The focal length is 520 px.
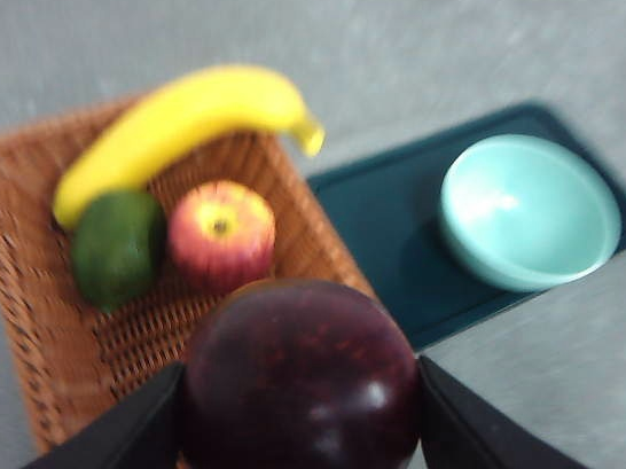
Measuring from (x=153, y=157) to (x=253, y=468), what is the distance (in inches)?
11.32

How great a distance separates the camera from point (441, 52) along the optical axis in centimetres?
54.0

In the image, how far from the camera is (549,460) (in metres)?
0.08

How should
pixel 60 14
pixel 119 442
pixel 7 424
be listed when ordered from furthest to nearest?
pixel 60 14 > pixel 7 424 > pixel 119 442

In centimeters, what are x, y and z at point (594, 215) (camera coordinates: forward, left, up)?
(38.9, -20.6, 1.4)

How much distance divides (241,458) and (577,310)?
37.7 centimetres

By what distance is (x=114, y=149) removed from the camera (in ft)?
1.14

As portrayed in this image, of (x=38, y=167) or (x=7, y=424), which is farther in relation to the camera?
(x=38, y=167)

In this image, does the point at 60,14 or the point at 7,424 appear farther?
the point at 60,14

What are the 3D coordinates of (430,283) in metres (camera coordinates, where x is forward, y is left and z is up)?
(0.398, -0.090, -0.038)

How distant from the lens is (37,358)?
0.28 meters

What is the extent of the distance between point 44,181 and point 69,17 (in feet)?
0.72

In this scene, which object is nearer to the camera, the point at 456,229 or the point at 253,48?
the point at 456,229

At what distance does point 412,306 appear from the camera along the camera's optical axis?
15.21 inches

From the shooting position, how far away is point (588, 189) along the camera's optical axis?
394 millimetres

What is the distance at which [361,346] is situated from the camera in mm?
103

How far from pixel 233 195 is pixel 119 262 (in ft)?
0.26

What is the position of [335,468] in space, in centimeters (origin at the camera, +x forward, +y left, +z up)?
(9.6, -0.4, -4.3)

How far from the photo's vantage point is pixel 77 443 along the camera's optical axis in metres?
0.08

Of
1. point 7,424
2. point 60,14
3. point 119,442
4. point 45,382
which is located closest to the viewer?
point 119,442

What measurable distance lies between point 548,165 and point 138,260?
0.31m

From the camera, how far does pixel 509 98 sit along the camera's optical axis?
1.696 feet

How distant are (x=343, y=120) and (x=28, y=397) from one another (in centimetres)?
33.1
